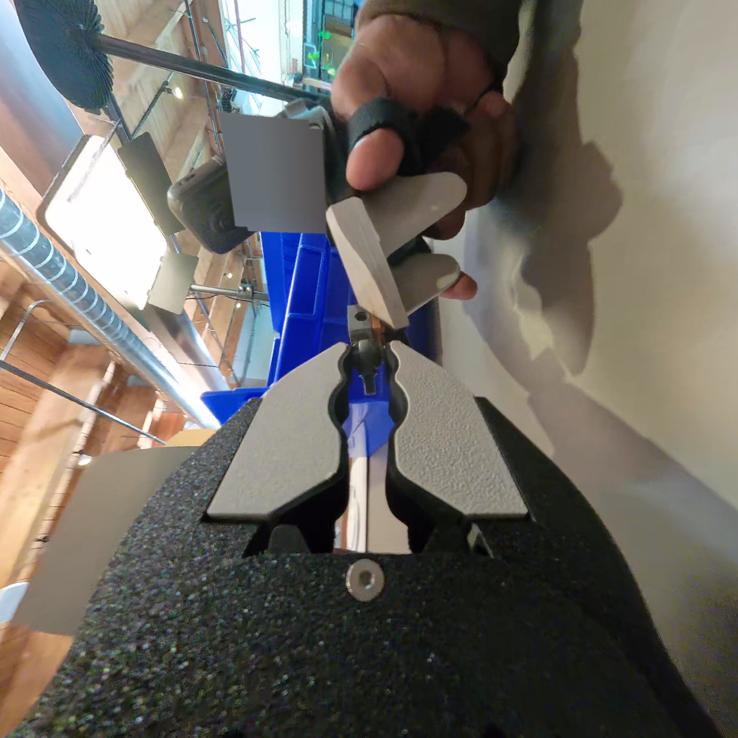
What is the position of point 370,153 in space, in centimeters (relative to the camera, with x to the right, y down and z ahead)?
(0.1, -8.2, 11.7)

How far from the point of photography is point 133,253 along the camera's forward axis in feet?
2.190

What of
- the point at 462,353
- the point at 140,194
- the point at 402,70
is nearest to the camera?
the point at 402,70

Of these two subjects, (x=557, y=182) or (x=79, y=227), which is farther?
(x=79, y=227)

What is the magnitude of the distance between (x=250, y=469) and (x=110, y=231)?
753mm

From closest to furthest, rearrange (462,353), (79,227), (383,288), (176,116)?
(383,288)
(462,353)
(79,227)
(176,116)

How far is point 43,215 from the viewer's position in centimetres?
47.4

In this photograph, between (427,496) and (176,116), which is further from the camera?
(176,116)

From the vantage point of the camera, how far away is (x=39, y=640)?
3.162m

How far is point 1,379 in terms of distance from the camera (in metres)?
2.589

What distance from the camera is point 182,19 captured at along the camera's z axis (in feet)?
14.286

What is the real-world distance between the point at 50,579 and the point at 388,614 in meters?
0.812

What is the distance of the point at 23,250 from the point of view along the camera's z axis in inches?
70.85

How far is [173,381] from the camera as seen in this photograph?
12.936ft

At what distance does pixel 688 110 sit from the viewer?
0.310 ft

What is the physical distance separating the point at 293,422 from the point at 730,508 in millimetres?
110

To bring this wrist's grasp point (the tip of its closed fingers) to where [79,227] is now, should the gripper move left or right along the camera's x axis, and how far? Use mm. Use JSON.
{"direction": "left", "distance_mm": 488}

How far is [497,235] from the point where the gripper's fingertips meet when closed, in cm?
12.0

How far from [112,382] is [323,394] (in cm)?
507.3

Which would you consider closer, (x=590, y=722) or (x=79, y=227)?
(x=590, y=722)

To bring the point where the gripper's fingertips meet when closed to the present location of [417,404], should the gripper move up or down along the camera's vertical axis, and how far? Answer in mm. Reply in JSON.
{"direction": "down", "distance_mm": 20}

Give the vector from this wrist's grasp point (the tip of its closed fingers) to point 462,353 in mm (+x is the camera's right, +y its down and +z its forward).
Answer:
(67, -2, 75)

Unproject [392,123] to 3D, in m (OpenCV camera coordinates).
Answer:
(0.009, -0.095, 0.120)

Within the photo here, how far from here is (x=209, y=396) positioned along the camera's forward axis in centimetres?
22.4

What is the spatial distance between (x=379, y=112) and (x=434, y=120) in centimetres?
2.9

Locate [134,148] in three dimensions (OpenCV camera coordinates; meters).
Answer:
(-0.452, -0.425, 0.596)
